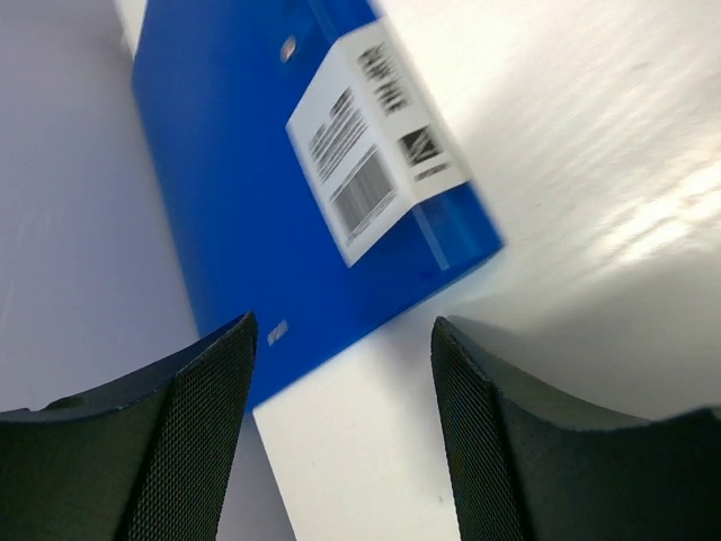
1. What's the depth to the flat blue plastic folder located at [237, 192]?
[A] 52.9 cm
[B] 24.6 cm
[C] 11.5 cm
[B] 24.6 cm
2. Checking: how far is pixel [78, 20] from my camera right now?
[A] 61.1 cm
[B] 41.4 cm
[B] 41.4 cm
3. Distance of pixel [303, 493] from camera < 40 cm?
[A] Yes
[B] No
[A] Yes
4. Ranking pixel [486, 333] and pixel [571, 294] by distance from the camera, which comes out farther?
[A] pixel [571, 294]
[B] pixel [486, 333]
[B] pixel [486, 333]
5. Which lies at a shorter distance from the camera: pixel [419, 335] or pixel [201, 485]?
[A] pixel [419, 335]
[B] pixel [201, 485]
[B] pixel [201, 485]
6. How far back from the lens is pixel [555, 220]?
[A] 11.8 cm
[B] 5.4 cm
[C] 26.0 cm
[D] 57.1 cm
[A] 11.8 cm
